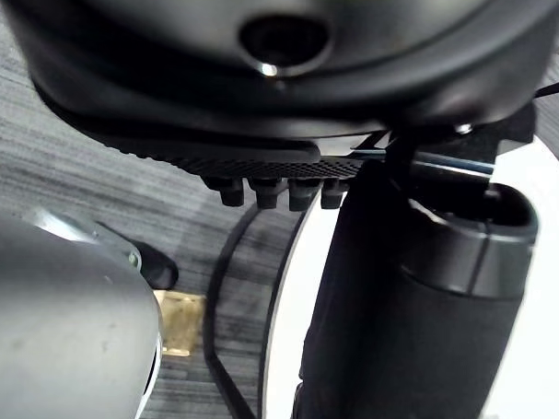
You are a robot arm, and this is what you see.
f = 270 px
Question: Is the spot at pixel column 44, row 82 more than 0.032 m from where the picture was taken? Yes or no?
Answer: Yes

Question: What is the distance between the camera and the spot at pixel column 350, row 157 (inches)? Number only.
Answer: 2.9

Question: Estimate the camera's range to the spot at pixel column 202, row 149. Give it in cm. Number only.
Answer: 6.5

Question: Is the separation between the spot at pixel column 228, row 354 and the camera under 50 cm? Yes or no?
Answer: No

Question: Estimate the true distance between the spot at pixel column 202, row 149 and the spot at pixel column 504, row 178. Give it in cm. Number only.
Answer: 53.0

